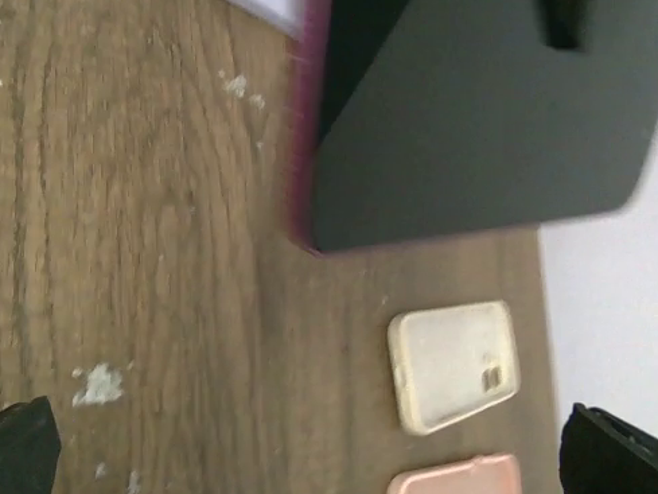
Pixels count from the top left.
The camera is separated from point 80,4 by 21.9 centimetres.
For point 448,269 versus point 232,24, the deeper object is point 448,269.
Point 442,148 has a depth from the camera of 12.3 centimetres.
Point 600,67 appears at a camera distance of 14.6 centimetres.
